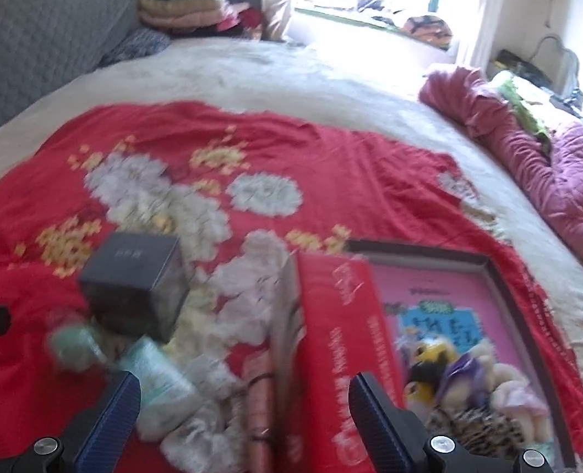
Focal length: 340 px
the surface at (51, 246) distance from the surface at (138, 463) (centimeters): 28.3
excess range of the surface at (368, 65) relative to the surface at (358, 80) (centimeters): 34.6
range delta the surface at (136, 348) minus the surface at (138, 463) (centimeters): 5.6
point-to-point distance the surface at (358, 80)–the surface at (459, 220) (centimeters): 92.5
the surface at (316, 114) vs the surface at (51, 246) depth delta (centimeters): 44.7
the surface at (459, 220) camera range (centimeters): 49.0
